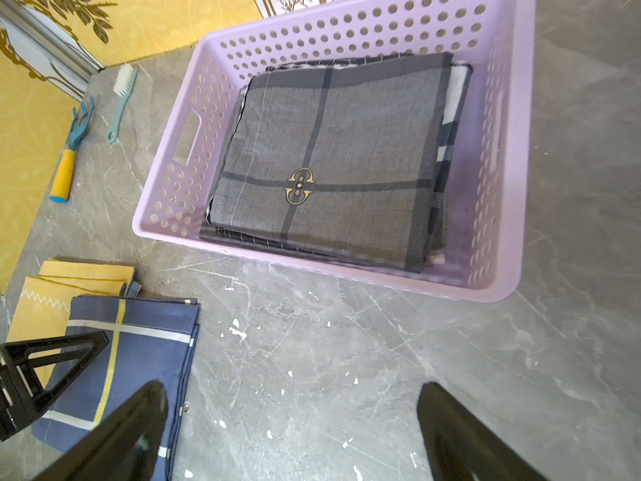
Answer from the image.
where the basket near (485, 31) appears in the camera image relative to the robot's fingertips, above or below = above
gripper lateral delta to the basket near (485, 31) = right 18.6 cm
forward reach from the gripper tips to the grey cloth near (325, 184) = 20.3 cm
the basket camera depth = 25.4 cm
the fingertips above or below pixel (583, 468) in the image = above
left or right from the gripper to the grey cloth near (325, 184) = right
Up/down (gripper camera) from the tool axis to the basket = up
